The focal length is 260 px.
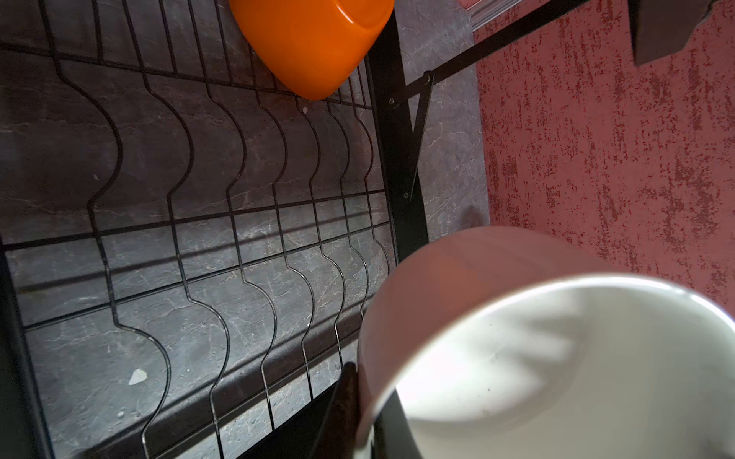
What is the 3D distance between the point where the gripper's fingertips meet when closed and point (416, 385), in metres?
0.035

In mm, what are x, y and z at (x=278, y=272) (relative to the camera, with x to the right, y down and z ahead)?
(-76, 36, 229)

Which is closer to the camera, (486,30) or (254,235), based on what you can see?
(254,235)

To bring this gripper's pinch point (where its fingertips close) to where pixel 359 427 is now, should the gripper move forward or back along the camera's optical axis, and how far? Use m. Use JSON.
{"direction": "back", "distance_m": 0.028}

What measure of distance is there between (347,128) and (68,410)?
276 millimetres

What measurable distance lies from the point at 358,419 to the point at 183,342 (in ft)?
0.555

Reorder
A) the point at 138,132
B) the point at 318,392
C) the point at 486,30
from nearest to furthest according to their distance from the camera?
the point at 138,132, the point at 318,392, the point at 486,30

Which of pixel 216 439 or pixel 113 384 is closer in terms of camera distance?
pixel 113 384

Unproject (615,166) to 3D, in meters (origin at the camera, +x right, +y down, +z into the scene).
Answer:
(0.458, -0.104, 0.471)

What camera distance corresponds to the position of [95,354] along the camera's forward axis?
6.00 inches

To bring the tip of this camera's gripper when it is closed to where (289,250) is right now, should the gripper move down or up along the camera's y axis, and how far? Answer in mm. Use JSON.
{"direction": "up", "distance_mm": 32}

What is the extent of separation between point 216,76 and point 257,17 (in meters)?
0.051

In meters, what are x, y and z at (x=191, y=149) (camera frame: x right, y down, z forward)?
(-0.124, -0.053, 0.186)

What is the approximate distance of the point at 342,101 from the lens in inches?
10.42

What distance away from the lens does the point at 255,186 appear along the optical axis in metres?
0.215

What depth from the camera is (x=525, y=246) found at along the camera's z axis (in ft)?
0.247

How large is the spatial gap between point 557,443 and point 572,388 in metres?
0.021

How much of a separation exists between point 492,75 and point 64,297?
752 millimetres

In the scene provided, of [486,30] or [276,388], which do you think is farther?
[486,30]

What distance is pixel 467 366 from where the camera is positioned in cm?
11.7

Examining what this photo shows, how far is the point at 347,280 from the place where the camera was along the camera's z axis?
284 mm

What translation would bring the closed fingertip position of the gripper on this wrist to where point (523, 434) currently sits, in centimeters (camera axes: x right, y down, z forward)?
(6.9, 3.3, 1.7)

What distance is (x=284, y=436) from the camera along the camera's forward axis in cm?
19.2

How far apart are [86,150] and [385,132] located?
242mm

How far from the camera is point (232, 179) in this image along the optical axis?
0.669 feet

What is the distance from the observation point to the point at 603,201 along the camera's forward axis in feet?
1.597

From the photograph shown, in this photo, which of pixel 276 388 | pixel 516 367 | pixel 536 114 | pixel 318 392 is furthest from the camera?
pixel 536 114
